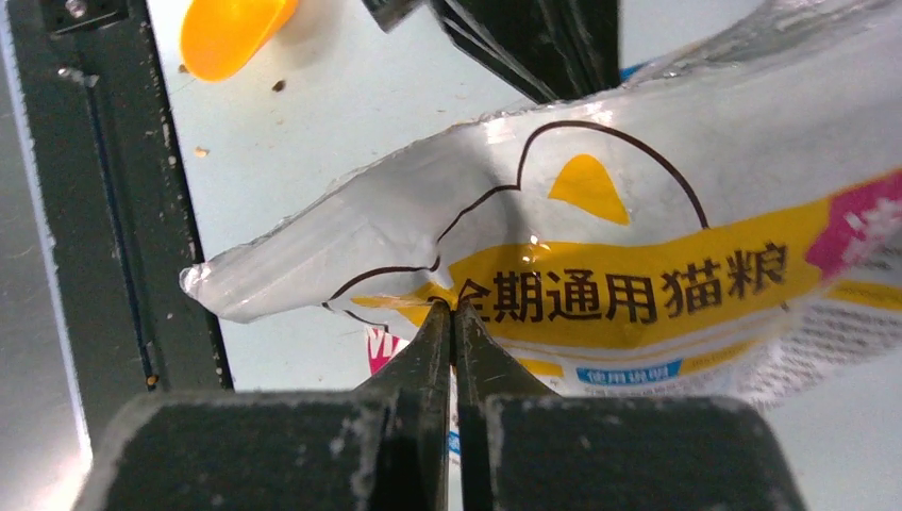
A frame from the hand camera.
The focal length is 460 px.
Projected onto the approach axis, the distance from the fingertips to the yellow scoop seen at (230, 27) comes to 270 mm.
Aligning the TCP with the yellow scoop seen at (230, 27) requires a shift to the left.
